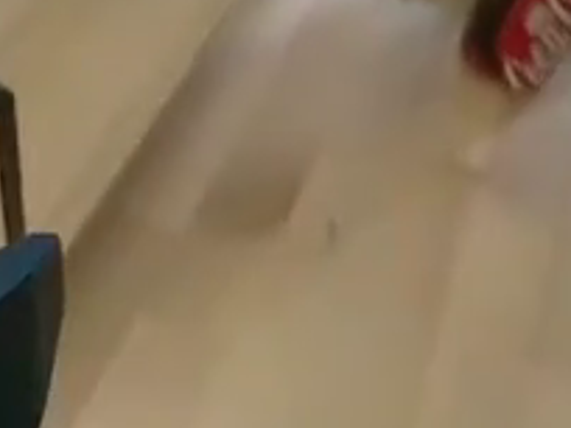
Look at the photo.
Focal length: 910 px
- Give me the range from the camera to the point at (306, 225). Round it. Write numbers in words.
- Forty-nine centimetres.
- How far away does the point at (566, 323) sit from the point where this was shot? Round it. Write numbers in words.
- Forty-nine centimetres.
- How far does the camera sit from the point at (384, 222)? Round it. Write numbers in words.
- Fifty centimetres.
